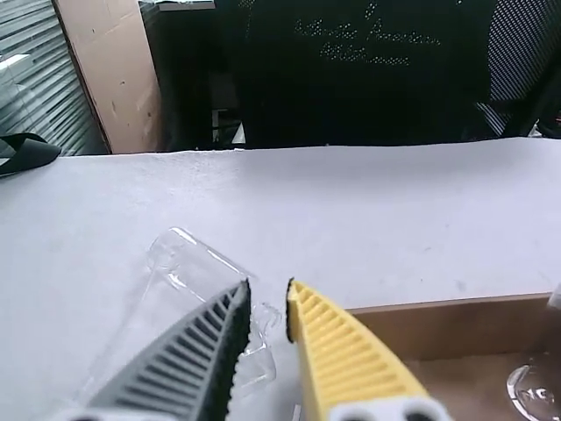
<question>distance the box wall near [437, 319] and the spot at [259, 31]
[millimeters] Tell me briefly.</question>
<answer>Measured in 3D, the distance from the box wall near [437, 319] to the spot at [259, 31] is 380mm.</answer>
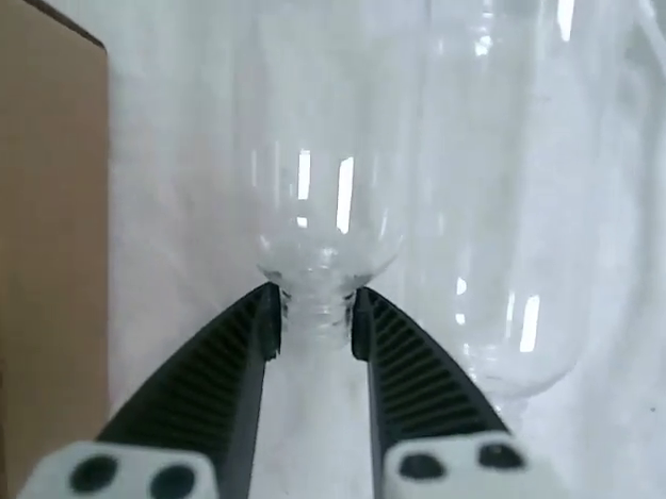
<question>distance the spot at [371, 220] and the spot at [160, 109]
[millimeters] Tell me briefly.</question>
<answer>Measured in 3D, the distance from the spot at [371, 220] to the spot at [160, 109] is 71mm.</answer>
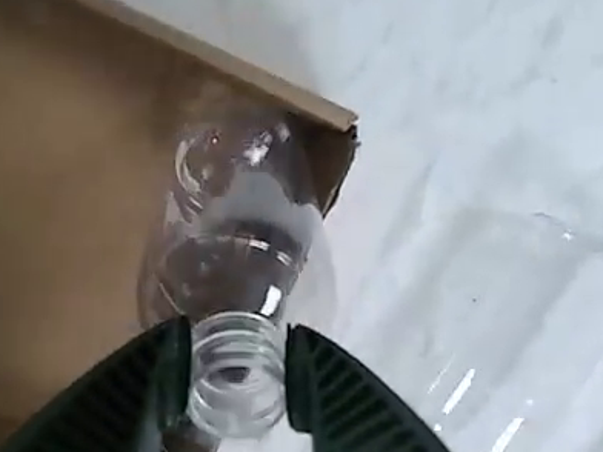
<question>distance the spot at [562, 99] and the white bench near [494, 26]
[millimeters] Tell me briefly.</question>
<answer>Measured in 3D, the distance from the spot at [562, 99] to the white bench near [494, 26] is 32mm.</answer>
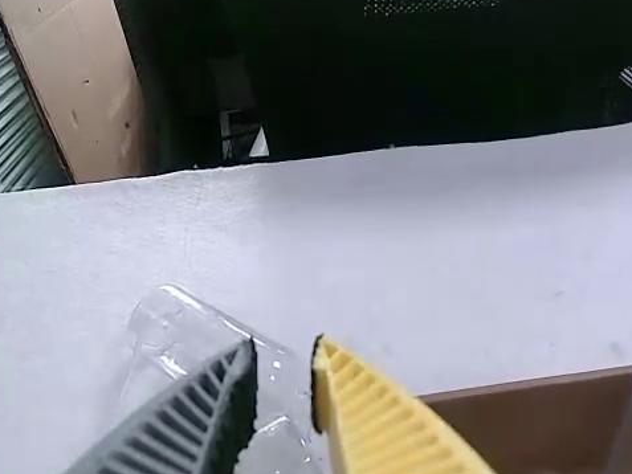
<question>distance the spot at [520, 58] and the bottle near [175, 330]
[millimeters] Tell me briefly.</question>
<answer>Measured in 3D, the distance from the spot at [520, 58] to the bottle near [175, 330] is 372mm.</answer>
